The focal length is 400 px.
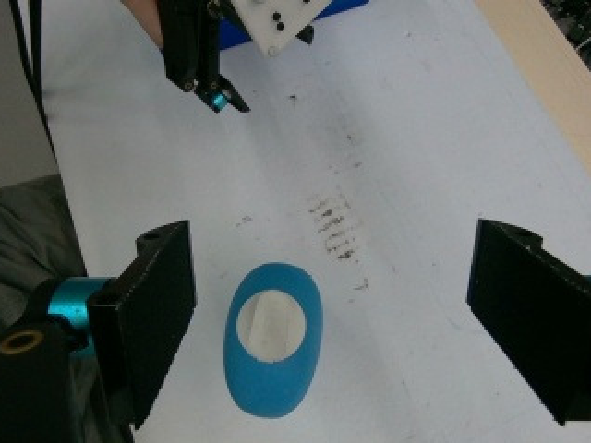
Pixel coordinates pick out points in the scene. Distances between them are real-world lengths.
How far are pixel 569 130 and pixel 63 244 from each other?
570 mm

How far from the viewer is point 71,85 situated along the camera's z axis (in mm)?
442

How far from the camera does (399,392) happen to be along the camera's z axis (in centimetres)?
35.7

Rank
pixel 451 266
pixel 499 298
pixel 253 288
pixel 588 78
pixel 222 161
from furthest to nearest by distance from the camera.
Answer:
pixel 588 78 → pixel 222 161 → pixel 451 266 → pixel 253 288 → pixel 499 298

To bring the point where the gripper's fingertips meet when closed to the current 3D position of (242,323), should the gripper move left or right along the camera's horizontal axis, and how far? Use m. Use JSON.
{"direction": "left", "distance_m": 0.032}

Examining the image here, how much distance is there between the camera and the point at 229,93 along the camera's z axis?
302 mm

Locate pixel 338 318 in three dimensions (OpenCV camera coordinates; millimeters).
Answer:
(40, 90, 374)

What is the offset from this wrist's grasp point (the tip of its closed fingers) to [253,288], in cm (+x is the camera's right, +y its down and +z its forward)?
(-2.8, 2.8, 9.3)

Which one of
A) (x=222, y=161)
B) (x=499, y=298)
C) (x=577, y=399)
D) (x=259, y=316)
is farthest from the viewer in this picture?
(x=222, y=161)

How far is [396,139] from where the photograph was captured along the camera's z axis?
423 mm

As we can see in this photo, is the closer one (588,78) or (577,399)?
(577,399)

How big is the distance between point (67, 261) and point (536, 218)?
48.9 centimetres

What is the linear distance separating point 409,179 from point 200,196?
0.698 feet

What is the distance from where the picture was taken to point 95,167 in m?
0.416

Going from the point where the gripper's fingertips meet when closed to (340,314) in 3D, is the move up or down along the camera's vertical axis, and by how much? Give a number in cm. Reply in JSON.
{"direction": "down", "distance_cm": 8.0}

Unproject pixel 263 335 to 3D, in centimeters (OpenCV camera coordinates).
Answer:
(-1.5, 5.1, 18.2)

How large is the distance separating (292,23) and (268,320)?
0.539ft

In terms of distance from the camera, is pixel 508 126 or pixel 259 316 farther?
pixel 508 126

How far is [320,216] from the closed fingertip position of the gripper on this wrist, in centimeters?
28.8

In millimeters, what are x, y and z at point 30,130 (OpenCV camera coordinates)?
(-782, -270, 1164)

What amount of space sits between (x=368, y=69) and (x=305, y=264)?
230 millimetres

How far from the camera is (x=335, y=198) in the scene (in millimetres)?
405

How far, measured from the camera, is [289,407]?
0.700 feet

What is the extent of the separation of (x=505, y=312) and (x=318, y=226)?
1.009 ft

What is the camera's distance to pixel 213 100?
0.983 feet

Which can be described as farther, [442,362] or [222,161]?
[222,161]

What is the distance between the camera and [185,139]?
16.65 inches
